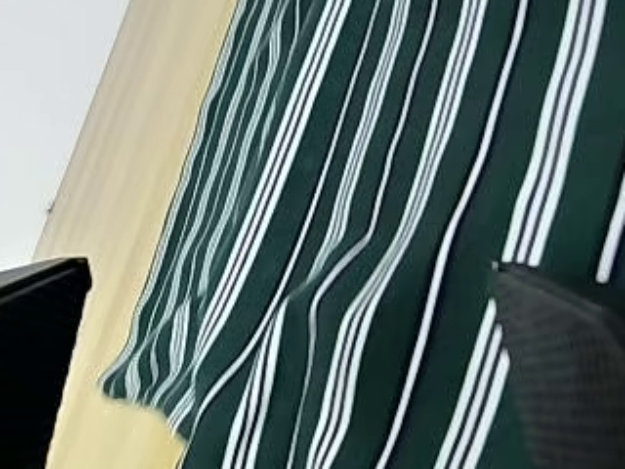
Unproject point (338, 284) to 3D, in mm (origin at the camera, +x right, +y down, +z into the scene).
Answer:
(7, 14, 171)

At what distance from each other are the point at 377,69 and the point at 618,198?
103 millimetres

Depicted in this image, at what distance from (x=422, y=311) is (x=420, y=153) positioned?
46mm

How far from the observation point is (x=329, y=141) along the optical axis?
210 millimetres

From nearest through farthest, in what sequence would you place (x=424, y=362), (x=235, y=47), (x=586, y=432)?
(x=586, y=432) → (x=424, y=362) → (x=235, y=47)

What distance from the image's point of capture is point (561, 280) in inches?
3.15

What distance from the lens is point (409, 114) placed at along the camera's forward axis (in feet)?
0.58

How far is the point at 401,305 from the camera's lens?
0.15 metres

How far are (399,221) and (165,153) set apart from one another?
239 mm

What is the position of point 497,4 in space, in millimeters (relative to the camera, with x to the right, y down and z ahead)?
(49, -62, 162)

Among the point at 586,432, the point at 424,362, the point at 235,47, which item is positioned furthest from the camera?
the point at 235,47

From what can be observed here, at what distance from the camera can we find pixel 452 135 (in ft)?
0.52

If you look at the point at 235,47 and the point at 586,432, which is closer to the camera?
the point at 586,432

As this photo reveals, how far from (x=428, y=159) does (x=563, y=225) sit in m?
0.05

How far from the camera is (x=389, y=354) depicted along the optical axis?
14.6cm

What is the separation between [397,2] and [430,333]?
121 mm

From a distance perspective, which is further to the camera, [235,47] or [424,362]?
[235,47]

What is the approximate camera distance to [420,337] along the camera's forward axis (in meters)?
0.14

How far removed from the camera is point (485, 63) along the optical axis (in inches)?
6.21

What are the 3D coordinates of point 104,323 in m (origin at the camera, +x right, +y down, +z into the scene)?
(-0.124, 0.053, 0.345)

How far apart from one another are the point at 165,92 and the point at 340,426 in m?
0.31

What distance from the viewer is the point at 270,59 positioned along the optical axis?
0.918 ft
